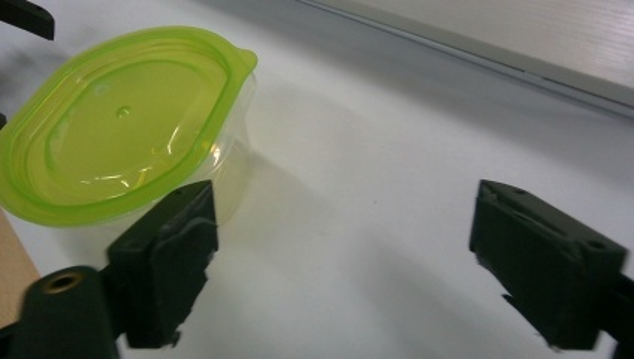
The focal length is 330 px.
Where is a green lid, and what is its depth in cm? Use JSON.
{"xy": [108, 138], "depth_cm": 13.8}
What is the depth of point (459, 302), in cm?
13.2
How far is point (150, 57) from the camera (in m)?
0.16
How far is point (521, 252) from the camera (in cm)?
7.5
